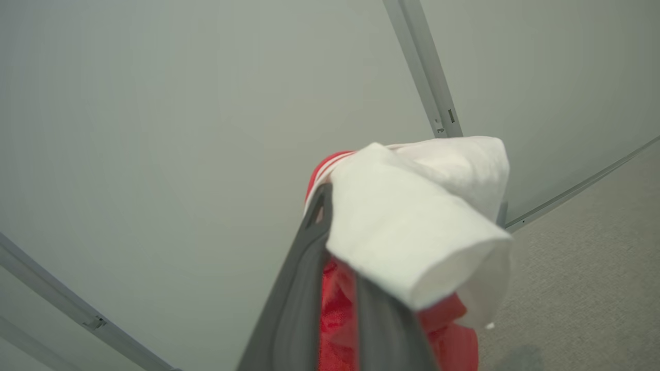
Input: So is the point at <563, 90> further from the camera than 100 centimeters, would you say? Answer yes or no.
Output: No
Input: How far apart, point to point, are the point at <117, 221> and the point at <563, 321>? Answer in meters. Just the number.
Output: 0.726
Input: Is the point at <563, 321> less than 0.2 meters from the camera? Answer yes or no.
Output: No
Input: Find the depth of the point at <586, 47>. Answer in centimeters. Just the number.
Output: 64.8
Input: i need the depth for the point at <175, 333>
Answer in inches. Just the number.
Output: 22.9
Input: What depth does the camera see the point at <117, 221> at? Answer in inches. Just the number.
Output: 19.2
